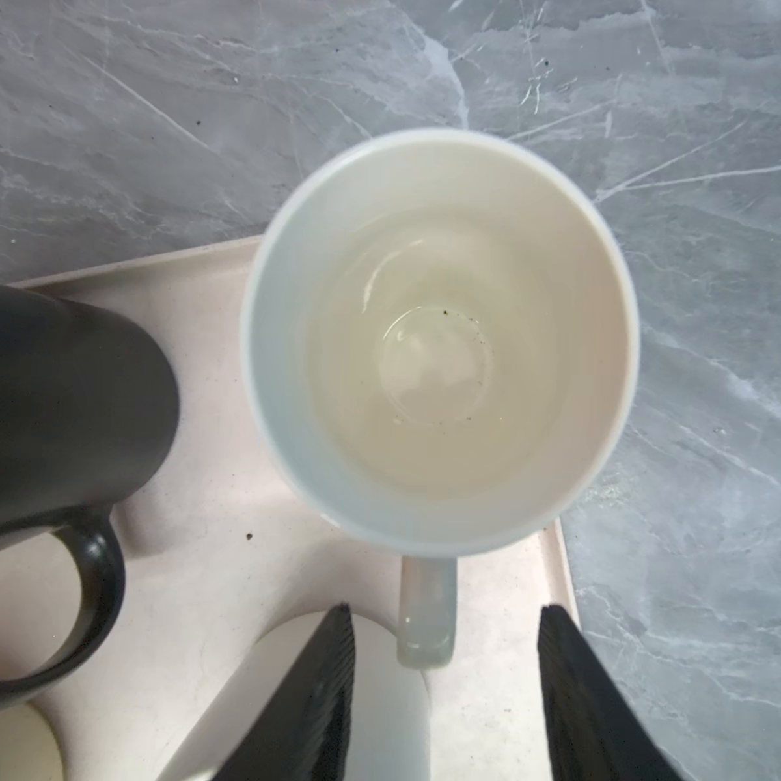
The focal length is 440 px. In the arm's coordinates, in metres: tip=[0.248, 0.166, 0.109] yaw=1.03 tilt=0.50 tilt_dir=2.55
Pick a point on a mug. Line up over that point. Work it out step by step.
Mug: at (440, 323)
Going straight down, the gripper lands at: (458, 620)
Offset right in the picture ≈ -0.006 m
Offset up in the picture ≈ 0.077 m
Picture right, in the arm's axes = (cos(yaw), sin(yaw)) = (cos(1.03), sin(1.03)) = (0.515, 0.857)
Picture up, in the arm's axes = (-sin(yaw), cos(yaw)) = (-0.857, 0.515)
Move = offset right * picture right + offset up * picture up = -0.006 * (0.515, 0.857) + 0.077 * (-0.857, 0.515) = (-0.069, 0.035) m
Target = tip + move = (0.248, 0.166) + (-0.069, 0.035) = (0.179, 0.201) m
Distance to move = sqrt((-0.069)^2 + 0.035^2) = 0.077 m
Already lined up (within 0.02 m)? 0.077 >= 0.02, so no
